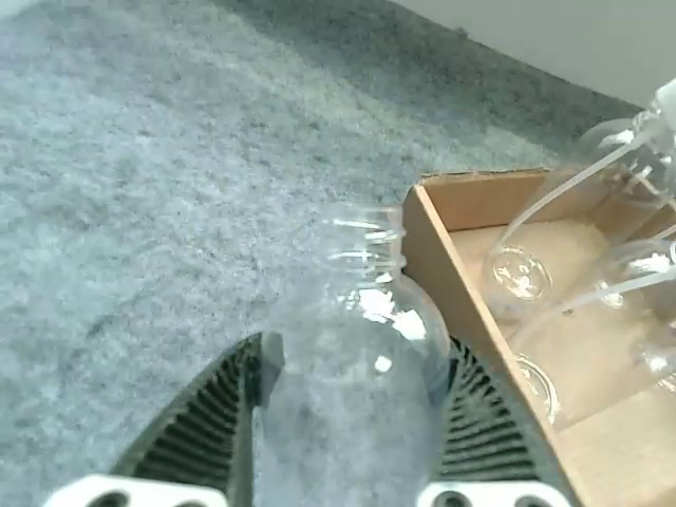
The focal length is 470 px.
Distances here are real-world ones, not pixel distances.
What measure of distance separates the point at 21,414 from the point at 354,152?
0.671ft

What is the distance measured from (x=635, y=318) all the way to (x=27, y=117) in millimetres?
336

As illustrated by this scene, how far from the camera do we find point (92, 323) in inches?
7.33

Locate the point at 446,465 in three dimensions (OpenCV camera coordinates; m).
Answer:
(0.017, 0.038, 0.086)

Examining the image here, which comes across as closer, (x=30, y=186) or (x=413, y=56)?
(x=30, y=186)

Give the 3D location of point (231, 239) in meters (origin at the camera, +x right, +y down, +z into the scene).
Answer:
(-0.056, -0.007, 0.226)

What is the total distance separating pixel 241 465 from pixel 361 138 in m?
0.24

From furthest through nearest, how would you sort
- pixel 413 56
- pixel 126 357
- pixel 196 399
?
pixel 413 56, pixel 126 357, pixel 196 399

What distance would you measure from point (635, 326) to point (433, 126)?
17.2cm

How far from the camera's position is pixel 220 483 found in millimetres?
80

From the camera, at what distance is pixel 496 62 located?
0.40m

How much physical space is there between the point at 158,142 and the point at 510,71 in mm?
289

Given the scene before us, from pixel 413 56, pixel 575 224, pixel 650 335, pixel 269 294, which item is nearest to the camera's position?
pixel 269 294

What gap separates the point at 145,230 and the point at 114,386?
0.07m

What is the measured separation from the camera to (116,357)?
18.1 cm

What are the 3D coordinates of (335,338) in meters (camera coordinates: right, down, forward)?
(-0.003, 0.018, 0.102)

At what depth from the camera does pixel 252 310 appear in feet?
0.68

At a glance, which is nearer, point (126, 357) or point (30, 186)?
point (126, 357)

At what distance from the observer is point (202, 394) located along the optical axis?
3.78 inches

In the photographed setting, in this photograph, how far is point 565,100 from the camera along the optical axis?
1.275 ft

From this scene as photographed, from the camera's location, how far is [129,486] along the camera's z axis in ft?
0.23

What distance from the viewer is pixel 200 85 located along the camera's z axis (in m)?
0.28

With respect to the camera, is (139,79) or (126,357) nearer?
(126,357)
